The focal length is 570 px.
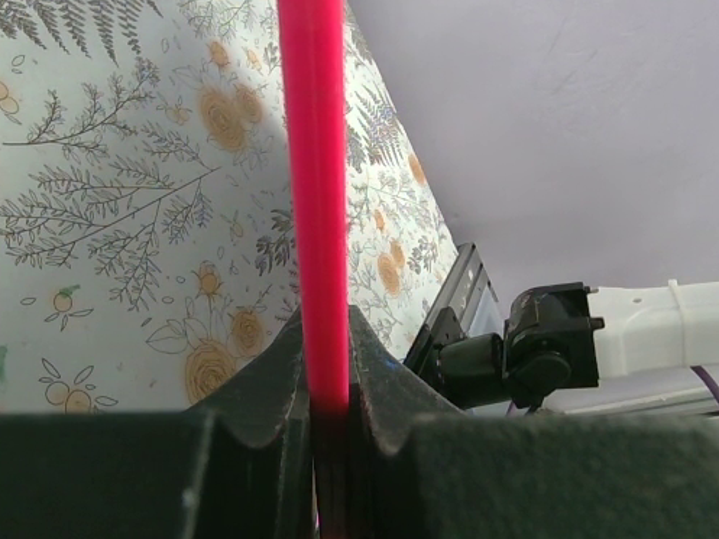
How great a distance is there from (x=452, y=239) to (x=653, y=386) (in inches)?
14.15

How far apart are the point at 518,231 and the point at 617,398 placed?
28.0 centimetres

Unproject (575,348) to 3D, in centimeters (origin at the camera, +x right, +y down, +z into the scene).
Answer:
(16.9, 6.2, 45.5)

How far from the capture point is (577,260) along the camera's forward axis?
30.22 inches

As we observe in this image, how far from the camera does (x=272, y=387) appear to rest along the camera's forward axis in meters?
0.090

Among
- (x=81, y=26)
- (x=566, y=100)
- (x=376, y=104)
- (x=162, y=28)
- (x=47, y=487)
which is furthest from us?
(x=566, y=100)

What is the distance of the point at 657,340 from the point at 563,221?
33.3 centimetres

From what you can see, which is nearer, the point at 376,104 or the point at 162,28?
the point at 162,28

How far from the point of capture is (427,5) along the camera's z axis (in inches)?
27.02

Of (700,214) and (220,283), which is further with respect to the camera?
(700,214)

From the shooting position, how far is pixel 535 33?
2.183 feet

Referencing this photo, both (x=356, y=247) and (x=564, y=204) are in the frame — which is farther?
(x=564, y=204)

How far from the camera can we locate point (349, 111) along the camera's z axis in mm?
564

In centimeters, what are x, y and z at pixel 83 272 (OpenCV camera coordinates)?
(-11.9, 0.1, 23.9)

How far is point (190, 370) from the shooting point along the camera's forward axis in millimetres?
277

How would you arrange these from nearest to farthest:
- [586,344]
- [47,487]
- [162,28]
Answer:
[47,487] → [162,28] → [586,344]

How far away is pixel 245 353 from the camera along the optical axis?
316 millimetres

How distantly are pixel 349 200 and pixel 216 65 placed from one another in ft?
0.561

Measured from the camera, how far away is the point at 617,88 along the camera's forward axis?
26.19 inches

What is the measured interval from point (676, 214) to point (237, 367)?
61.8cm

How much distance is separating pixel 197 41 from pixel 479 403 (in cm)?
37.5

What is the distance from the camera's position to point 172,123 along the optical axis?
1.047 ft

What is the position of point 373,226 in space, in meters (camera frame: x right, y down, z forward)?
(0.013, -0.041, 0.528)
